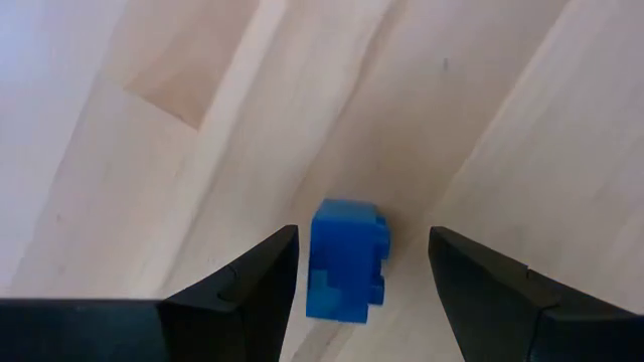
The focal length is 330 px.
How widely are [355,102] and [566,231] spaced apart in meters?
0.09

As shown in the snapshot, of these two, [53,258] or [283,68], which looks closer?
[283,68]

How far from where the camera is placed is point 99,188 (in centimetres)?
13.8

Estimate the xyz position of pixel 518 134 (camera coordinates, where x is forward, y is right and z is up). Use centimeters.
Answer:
(11.6, 6.9, 1.8)

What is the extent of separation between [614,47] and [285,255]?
12.8cm

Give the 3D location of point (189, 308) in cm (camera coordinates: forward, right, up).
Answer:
(4.2, -1.7, -1.6)

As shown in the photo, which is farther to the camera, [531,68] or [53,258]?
[53,258]

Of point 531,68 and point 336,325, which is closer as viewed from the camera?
point 531,68

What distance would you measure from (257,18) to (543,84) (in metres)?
0.11

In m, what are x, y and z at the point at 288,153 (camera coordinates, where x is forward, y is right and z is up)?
(0.127, -0.014, 0.012)

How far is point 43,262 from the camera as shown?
0.481ft

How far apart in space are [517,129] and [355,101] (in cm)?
5.9

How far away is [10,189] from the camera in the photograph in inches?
5.65

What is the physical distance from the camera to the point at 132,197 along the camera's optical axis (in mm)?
137

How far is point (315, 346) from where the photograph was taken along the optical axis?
0.14 meters

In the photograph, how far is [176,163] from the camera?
0.13m

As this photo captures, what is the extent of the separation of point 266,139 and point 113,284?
0.10m

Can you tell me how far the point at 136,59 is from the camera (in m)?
0.13

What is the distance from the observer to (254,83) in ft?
0.41

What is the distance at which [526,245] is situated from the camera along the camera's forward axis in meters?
0.12

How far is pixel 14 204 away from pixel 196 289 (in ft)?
0.46
